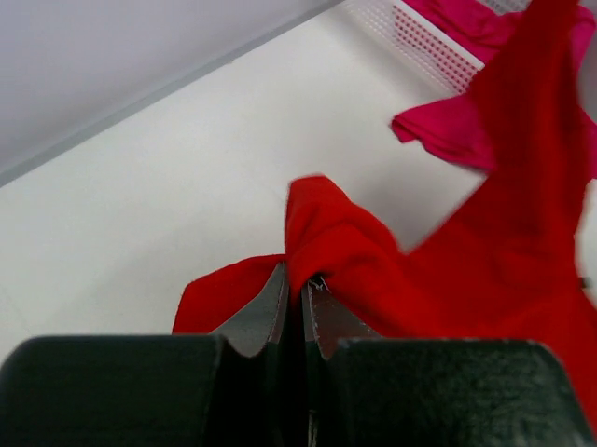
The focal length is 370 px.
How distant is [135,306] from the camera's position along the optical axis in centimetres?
44.0

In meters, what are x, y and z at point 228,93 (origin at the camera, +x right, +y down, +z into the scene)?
(-0.117, -0.219, 0.587)

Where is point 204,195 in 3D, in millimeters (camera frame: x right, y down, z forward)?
(-133, -48, 509)

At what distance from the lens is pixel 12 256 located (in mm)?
452

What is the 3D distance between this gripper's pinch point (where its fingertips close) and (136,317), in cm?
35.6

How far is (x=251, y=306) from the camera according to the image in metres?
0.096

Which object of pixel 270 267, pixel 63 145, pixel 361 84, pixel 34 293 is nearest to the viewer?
pixel 270 267

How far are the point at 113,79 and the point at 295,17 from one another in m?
0.351

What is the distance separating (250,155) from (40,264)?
0.306 m

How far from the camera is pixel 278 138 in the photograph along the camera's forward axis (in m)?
0.558

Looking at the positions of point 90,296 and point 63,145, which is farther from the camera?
point 63,145

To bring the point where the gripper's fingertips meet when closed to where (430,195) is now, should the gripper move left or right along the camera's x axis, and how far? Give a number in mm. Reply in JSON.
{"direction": "right", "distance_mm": 193}

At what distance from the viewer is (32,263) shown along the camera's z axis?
0.451m

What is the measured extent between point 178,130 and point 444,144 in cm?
40.6

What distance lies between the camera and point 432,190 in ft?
1.782

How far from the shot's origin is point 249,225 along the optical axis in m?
0.496

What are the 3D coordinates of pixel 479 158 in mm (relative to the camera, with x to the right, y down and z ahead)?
(274, -108, 555)

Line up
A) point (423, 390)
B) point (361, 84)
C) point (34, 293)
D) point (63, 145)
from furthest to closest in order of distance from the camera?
point (361, 84), point (63, 145), point (34, 293), point (423, 390)

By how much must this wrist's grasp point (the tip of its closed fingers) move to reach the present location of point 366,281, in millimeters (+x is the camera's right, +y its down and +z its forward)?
(29, 5, 5)

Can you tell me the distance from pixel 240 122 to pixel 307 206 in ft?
1.523

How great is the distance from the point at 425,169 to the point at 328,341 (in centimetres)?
53.0

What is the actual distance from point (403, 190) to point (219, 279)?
1.425 ft

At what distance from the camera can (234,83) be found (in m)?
0.597

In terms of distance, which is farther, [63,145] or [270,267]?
[63,145]

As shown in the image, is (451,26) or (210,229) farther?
(451,26)

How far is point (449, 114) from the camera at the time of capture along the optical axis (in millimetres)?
565

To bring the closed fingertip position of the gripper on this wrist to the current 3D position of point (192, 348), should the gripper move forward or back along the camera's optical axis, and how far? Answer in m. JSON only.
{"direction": "back", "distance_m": 0.116}
